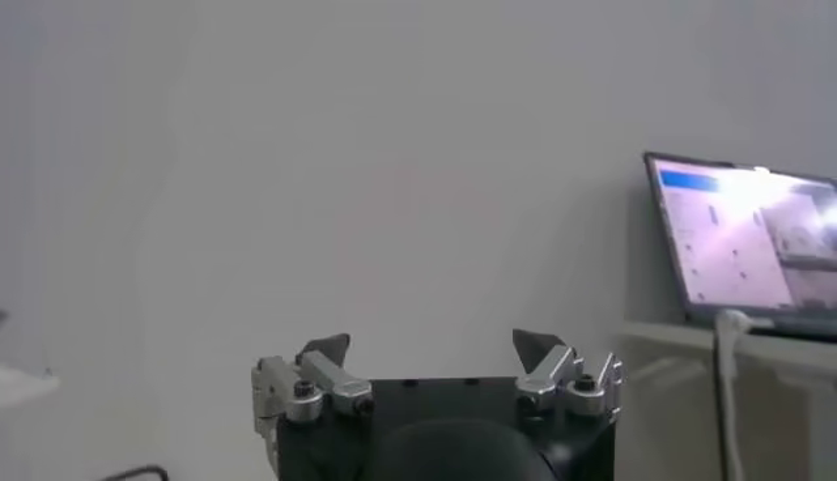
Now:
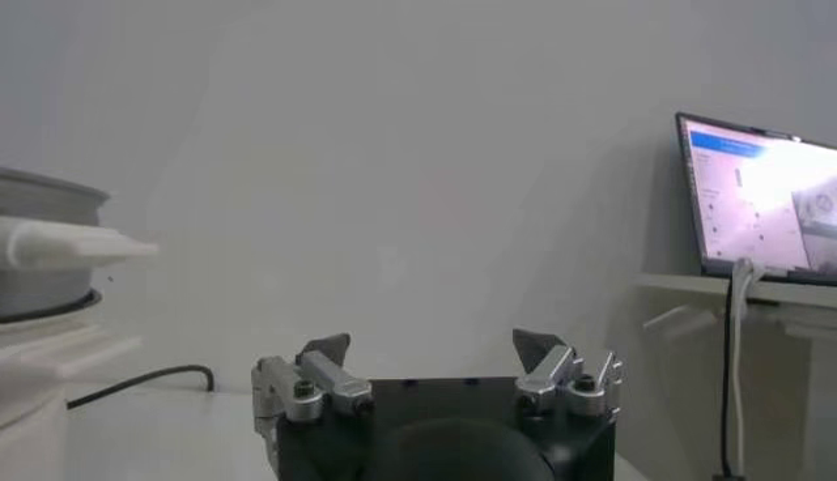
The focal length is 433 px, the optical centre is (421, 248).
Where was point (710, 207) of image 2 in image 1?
[688, 247]
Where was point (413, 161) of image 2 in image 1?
[377, 219]
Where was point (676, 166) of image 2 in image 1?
[649, 207]
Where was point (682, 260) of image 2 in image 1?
[663, 307]
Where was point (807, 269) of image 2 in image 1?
[792, 306]
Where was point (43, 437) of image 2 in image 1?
out of view
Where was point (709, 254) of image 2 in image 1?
[691, 298]
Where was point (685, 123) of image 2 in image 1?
[654, 162]
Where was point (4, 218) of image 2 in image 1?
out of view
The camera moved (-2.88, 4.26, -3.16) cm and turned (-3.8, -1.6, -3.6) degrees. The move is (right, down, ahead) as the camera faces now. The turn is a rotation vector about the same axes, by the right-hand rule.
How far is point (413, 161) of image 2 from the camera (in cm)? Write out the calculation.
Same point in image 1: (377, 219)
Lens distortion: small
With the camera's turn undone = (377, 219) rotated by (3.8, 1.6, 3.6) degrees = (392, 188)
Shift in y = 188 - 161 = 27 px
Pixels from centre = 188 - 248 = -60 px
Depth = (focal length * move down - pixels from centre * move ahead) / shift = (433 * 4.26 - (-60) * (-3.16)) / 27 = (1844.58 - 189.6) / 27 = 1654.98 / 27 = 61.3 cm
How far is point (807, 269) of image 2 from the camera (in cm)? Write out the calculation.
Same point in image 1: (792, 306)
Lens distortion: small
With the camera's turn undone = (792, 306) rotated by (3.8, 1.6, 3.6) degrees = (807, 302)
Shift in y = 302 - 269 = 33 px
Pixels from centre = 302 - 248 = 54 px
Depth = (focal length * move down - pixels from centre * move ahead) / shift = (433 * 4.26 - 54 * (-3.16)) / 33 = (1844.58 - (-170.64)) / 33 = 2015.22 / 33 = 61.1 cm
